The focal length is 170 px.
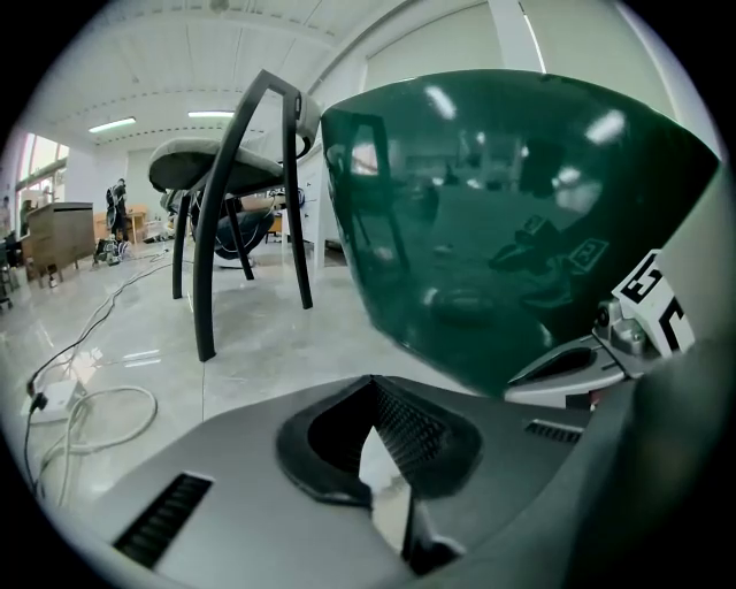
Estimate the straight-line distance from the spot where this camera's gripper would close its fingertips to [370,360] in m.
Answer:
0.283

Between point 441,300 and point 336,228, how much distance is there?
95.9 cm

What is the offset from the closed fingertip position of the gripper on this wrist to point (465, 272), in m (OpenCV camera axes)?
(0.148, -0.087, 0.152)

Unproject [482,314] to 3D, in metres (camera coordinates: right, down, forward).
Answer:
(0.191, 0.037, 0.262)

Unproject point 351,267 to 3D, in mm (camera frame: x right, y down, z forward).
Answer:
(-48, -68, 461)

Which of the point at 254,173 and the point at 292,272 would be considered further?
the point at 292,272

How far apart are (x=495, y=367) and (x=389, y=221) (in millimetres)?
349

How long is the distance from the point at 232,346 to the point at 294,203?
1.247ft

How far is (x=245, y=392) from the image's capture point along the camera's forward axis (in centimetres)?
24.0

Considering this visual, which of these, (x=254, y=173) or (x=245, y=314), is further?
(x=245, y=314)

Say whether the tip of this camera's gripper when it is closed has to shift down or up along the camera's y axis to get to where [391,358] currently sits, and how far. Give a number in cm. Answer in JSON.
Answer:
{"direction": "down", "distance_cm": 10.0}

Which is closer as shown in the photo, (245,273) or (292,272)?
(245,273)

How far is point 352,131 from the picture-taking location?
0.307 meters

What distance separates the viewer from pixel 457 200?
23.0cm

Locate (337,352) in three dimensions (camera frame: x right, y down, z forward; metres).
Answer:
(-0.073, 0.138, 0.384)

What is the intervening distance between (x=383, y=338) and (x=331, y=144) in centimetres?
53.1

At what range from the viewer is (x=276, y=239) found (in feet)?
6.763

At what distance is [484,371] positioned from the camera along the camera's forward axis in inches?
11.39

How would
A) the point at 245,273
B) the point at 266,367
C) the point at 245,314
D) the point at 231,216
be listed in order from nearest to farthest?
1. the point at 266,367
2. the point at 245,314
3. the point at 231,216
4. the point at 245,273

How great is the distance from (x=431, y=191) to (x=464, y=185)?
53 millimetres

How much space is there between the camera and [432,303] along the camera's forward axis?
12.78 inches

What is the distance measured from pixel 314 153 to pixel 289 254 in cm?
79.0

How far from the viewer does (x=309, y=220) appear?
1068mm

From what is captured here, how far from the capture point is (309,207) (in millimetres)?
1035

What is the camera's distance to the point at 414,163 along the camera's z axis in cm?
25.1

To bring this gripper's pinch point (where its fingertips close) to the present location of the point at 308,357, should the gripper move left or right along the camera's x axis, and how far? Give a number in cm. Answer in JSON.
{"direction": "left", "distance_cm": 14.0}

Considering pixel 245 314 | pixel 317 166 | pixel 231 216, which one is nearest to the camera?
pixel 245 314
